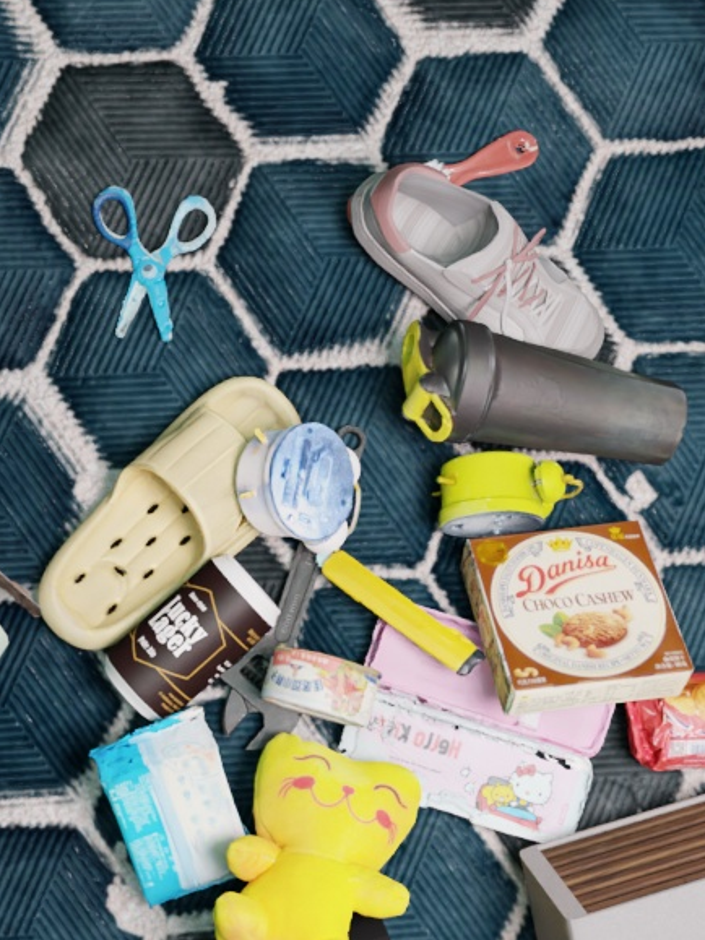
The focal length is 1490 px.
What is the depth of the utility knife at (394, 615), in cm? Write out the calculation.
Edge pixels: (324, 558), (474, 664)
Real span parallel to the image plane ≈ 14.3 cm
Span in pixels = √((474 - 324)² + (664 - 558)²) = 184 px
Distance = focal length · real span / span in pixels = 1490 · 14.3 / 184 = 115.8 cm
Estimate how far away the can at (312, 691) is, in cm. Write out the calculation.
Edge pixels: (266, 671), (373, 701)
Real span parallel to the image plane ≈ 8.4 cm
Span in pixels = √((373 - 266)² + (701 - 671)²) = 111 px
Distance = focal length · real span / span in pixels = 1490 · 8.4 / 111 = 112.8 cm
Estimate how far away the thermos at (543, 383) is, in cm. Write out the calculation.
Edge pixels: (402, 376), (688, 406)
Real span parallel to the image plane ≈ 22.5 cm
Span in pixels = √((688 - 402)² + (406 - 376)²) = 288 px
Distance = focal length · real span / span in pixels = 1490 · 22.5 / 288 = 116.4 cm
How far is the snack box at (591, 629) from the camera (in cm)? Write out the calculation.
Edge pixels: (479, 635), (674, 611)
Real span parallel to the image plane ≈ 15.1 cm
Span in pixels = √((674 - 479)² + (635 - 611)²) = 196 px
Distance = focal length · real span / span in pixels = 1490 · 15.1 / 196 = 114.8 cm
